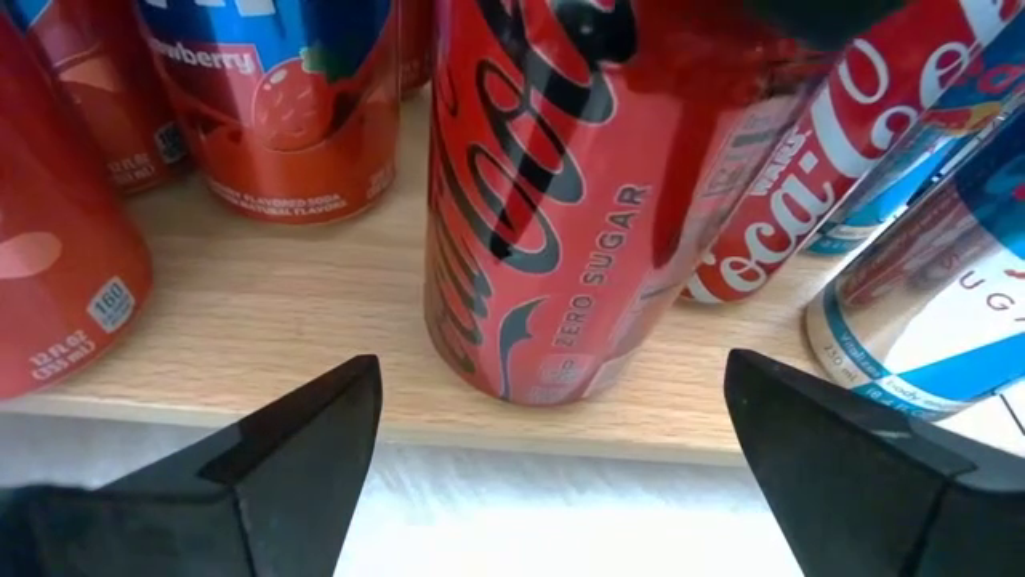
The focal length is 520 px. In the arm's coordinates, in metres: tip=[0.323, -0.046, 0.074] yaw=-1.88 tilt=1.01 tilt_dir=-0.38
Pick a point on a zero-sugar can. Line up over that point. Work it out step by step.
Zero-sugar can: at (537, 225)
Going straight down, the gripper lands at: (511, 497)
Gap right in the picture ≈ -0.010 m (measured in the arm's xy plane; from this camera angle, the point appears right of the landing spot)
Gap up in the picture ≈ 0.014 m
Picture right, in the arm's axes = (cos(yaw), sin(yaw)) = (cos(-1.88), sin(-1.88)) = (-0.304, -0.953)
Picture up, in the arm's axes = (-sin(yaw), cos(yaw)) = (0.953, -0.304)
Move = gap right · picture right + gap up · picture up = -0.010 · (-0.304, -0.953) + 0.014 · (0.953, -0.304) = (0.016, 0.005) m
Goal = tip + move = (0.323, -0.046) + (0.016, 0.005) = (0.339, -0.041) m
Length of the move = √(0.016² + 0.005²) = 0.017 m
Lined up already (within 0.02 m)? 0.017 < 0.02, so yes
